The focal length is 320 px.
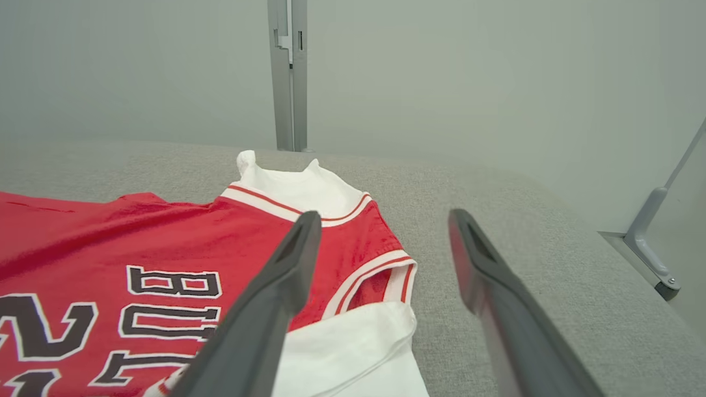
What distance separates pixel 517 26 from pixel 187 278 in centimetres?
72.0

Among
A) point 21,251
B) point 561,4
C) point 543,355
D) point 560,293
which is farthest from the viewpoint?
point 561,4

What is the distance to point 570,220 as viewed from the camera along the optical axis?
37.8 cm

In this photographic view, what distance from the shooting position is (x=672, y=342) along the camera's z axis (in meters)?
0.245

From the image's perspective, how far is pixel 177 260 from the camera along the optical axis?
0.255 metres

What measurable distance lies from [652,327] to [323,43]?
2.165ft

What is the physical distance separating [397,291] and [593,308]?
18.0 centimetres

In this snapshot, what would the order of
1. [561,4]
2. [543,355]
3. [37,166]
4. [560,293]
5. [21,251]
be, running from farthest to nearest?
[561,4] > [37,166] > [560,293] > [21,251] > [543,355]

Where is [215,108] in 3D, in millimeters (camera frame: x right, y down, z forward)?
(-299, -197, 710)

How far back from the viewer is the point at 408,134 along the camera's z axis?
2.428ft

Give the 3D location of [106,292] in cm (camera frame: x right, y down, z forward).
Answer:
(-17.0, 6.5, 22.6)

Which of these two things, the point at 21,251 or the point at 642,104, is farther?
the point at 642,104

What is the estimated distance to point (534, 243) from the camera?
33.4cm

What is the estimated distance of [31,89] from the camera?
26.94 inches

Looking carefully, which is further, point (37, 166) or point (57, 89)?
point (57, 89)

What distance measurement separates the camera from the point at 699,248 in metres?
1.297

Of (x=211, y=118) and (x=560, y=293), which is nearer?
(x=560, y=293)

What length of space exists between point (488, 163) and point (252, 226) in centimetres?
65.4

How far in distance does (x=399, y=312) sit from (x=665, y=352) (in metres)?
0.227

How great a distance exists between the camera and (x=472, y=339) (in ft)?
0.757

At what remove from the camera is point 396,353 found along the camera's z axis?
20.9 centimetres

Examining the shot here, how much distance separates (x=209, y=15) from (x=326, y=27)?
223 millimetres

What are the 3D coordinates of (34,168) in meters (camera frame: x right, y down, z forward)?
(-0.362, -0.034, 0.367)
